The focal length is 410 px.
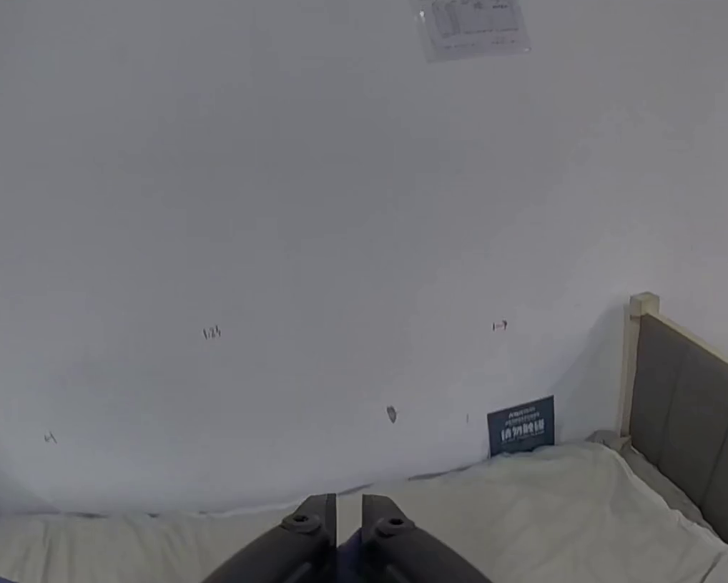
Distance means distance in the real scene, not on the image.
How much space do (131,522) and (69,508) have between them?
339mm

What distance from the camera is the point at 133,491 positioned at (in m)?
0.942

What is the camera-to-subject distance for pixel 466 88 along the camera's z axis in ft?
2.387

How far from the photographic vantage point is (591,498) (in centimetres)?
67.7

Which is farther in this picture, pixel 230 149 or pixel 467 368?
pixel 467 368

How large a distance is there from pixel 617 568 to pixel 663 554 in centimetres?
9.1

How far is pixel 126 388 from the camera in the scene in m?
0.861

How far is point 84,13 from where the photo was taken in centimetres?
62.6

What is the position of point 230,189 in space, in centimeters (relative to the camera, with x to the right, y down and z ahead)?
(-26.0, -20.3, 76.0)

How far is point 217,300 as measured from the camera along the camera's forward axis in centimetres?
81.5

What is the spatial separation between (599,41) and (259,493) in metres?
1.363

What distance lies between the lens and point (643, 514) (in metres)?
0.581

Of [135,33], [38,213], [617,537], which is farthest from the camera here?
[38,213]

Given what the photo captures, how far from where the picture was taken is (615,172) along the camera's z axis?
777mm

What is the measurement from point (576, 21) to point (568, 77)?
0.143m

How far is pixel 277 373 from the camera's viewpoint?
862mm

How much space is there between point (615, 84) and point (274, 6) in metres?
0.735

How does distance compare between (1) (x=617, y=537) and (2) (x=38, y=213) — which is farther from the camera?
(2) (x=38, y=213)

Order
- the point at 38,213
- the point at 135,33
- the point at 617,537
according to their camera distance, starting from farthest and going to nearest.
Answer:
the point at 38,213
the point at 135,33
the point at 617,537

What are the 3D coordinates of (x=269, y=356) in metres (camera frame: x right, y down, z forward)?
(-0.204, 0.139, 0.851)

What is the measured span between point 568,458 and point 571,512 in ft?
0.587

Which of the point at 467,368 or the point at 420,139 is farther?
the point at 467,368

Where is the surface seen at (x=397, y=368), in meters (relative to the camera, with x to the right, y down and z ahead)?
(0.075, 0.167, 0.871)
